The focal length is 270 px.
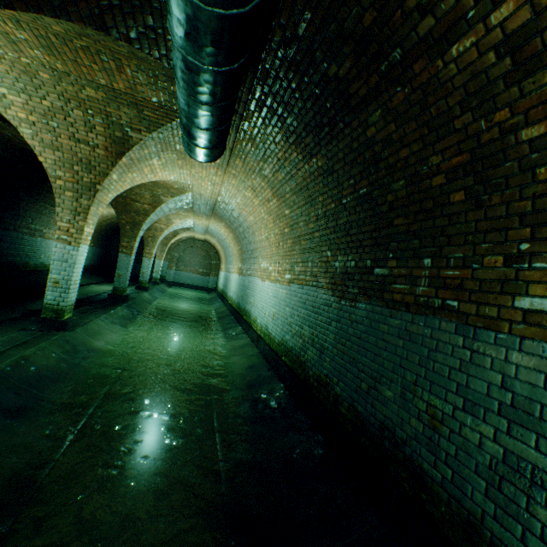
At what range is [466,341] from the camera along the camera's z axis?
2.16m

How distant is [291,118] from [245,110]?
85cm

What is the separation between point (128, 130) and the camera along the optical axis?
198 inches

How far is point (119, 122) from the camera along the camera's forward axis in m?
4.92

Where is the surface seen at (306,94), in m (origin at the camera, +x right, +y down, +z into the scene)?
(0.40, -2.18, 3.33)

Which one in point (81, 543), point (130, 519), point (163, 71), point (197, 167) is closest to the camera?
point (81, 543)

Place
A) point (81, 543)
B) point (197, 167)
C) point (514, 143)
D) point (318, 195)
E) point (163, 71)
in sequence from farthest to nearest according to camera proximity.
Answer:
point (197, 167)
point (318, 195)
point (163, 71)
point (81, 543)
point (514, 143)

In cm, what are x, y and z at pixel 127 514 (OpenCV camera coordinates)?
(-133, 220, 250)

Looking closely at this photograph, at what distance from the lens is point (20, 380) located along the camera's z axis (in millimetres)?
3795

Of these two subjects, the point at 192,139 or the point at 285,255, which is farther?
the point at 285,255

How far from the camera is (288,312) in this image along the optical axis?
6.11 meters

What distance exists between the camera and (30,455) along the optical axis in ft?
9.12

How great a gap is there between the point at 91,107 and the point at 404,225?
5.39m

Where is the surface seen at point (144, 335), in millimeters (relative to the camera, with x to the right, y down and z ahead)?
(-3707, 1786, 7883)

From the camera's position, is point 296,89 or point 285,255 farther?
point 285,255

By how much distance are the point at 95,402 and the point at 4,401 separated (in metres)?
1.00

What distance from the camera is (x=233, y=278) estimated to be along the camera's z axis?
15.4 metres

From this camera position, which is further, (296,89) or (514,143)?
(296,89)

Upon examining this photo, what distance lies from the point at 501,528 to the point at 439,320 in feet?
4.55

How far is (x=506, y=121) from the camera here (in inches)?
73.9

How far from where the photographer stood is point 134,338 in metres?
7.33

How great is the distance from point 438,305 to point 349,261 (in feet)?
5.32

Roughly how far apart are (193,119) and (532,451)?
12.7ft
